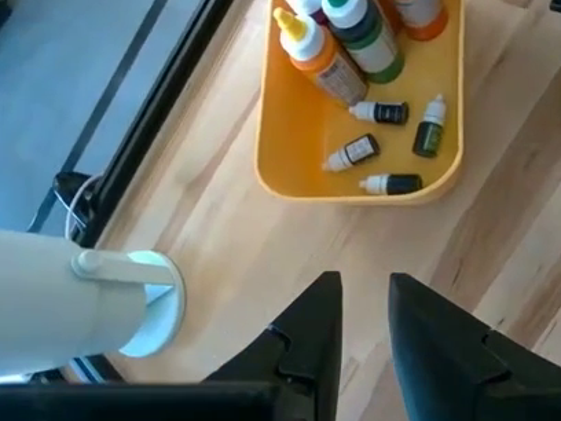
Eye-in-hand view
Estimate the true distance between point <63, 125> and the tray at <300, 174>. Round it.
78 inches.
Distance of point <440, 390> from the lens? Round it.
3 inches.
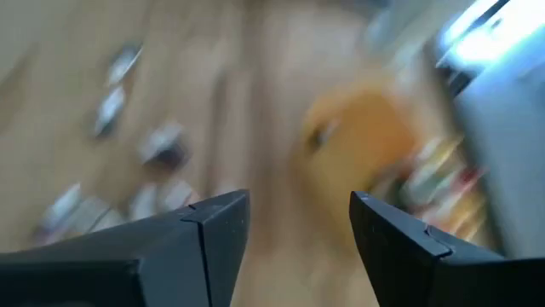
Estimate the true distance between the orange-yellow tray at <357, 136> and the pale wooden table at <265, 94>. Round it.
6 inches.
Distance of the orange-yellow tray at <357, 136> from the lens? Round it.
15 inches.
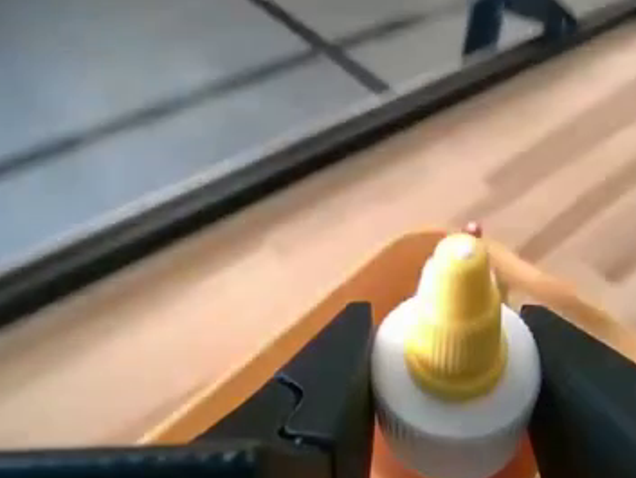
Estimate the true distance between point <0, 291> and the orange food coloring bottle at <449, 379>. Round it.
12 inches.
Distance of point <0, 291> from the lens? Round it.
13 inches.
